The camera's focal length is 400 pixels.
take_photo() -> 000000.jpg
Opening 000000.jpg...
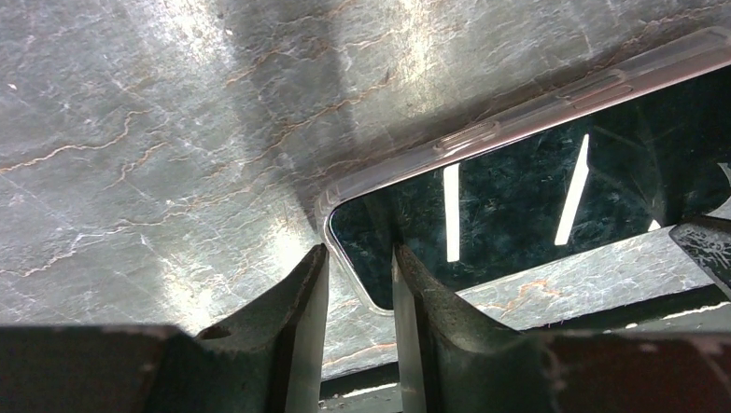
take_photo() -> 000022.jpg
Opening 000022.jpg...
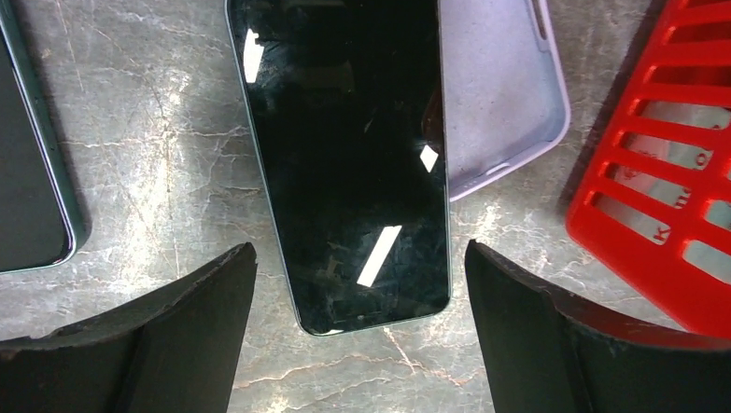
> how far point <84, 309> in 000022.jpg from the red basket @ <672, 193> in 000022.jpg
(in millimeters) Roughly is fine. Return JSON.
{"value_mm": 232}
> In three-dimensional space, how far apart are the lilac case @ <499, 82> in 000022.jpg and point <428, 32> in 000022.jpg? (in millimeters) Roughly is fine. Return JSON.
{"value_mm": 46}
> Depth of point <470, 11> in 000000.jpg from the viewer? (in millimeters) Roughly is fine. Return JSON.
{"value_mm": 112}
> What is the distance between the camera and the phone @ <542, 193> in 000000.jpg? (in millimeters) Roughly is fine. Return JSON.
{"value_mm": 140}
